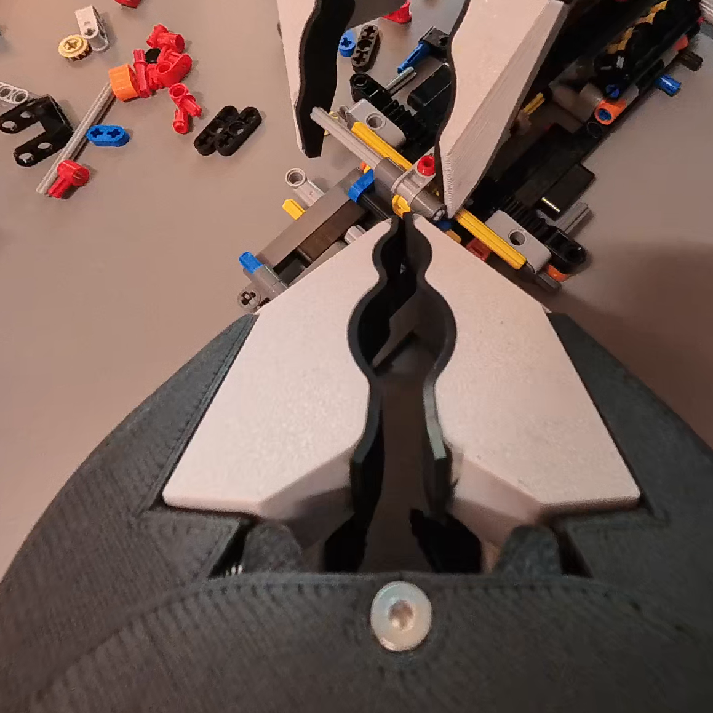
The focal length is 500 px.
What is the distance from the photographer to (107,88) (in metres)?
0.203

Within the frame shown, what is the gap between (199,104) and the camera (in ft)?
0.655

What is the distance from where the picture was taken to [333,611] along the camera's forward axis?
0.181 ft

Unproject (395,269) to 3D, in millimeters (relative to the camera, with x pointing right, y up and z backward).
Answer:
(11, 23, -126)

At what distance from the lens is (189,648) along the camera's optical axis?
0.054 meters

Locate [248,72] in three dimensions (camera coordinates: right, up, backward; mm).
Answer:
(-46, 122, -200)

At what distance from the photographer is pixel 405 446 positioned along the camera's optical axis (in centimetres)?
16.0

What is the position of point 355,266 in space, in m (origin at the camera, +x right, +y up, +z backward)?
(0.000, 0.021, -0.108)

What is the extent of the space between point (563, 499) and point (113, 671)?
0.167 feet

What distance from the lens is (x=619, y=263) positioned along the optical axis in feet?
0.524

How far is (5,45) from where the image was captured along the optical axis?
223 millimetres

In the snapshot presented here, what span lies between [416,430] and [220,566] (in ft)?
0.333

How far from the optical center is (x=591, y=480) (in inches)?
2.63

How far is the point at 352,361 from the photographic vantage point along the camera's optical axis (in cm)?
8.6
